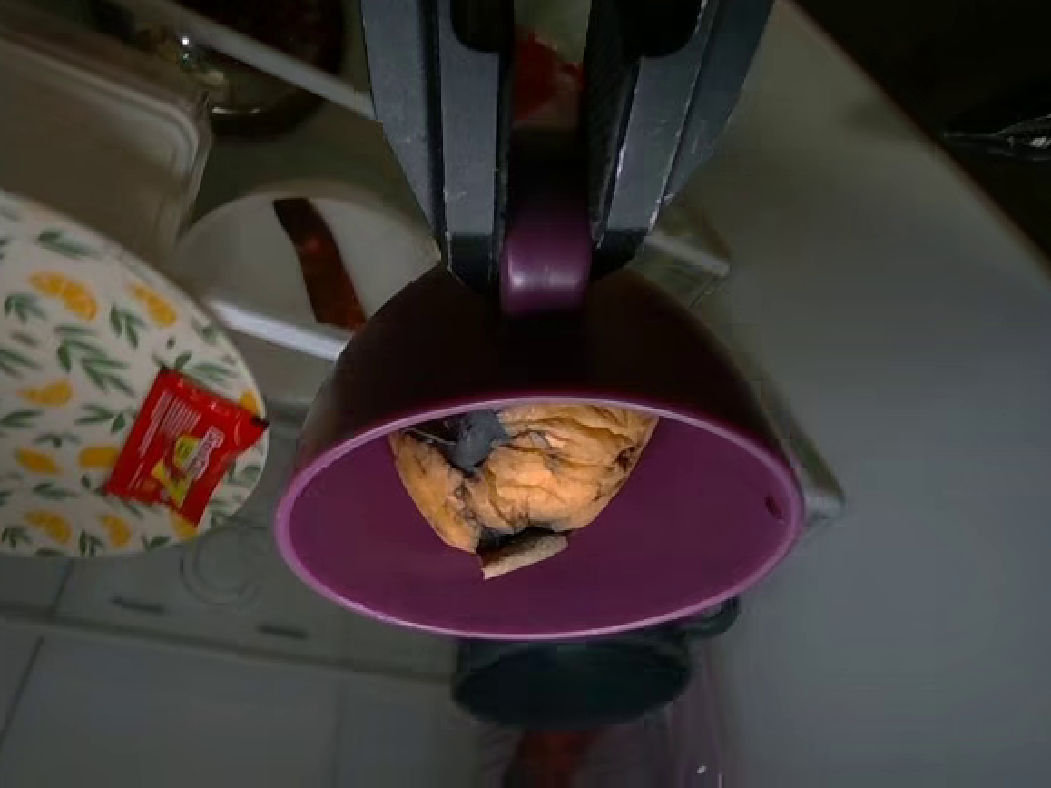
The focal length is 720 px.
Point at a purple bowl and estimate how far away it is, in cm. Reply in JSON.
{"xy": [707, 514], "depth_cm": 14.6}
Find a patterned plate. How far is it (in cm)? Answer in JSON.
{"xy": [31, 333], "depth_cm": 20.6}
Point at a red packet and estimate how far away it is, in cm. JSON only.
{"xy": [193, 447], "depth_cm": 24.2}
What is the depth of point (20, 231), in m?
0.18
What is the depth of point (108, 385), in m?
0.22
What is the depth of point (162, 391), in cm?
22.4
